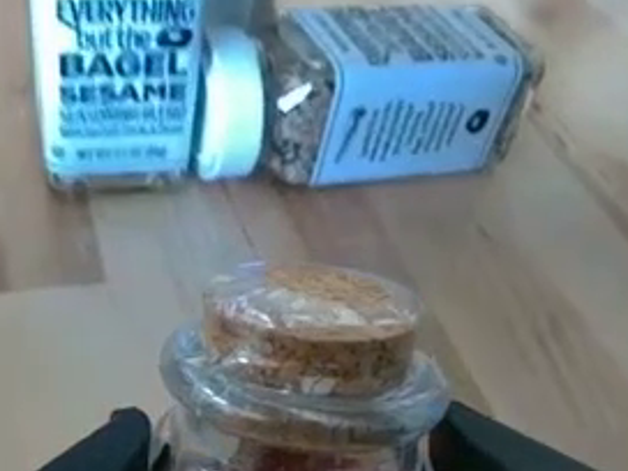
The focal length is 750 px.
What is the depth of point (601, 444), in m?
0.18
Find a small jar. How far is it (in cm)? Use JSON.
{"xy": [377, 93], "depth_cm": 21.6}
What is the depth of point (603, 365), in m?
0.20
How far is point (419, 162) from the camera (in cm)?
24.2
